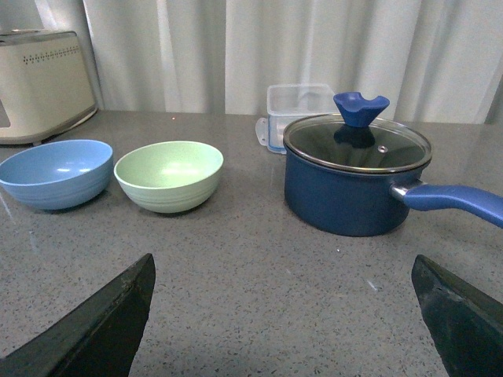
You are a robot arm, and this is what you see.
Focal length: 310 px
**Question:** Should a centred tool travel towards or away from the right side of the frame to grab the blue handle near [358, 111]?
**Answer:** towards

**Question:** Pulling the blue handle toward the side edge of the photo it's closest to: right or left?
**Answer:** right

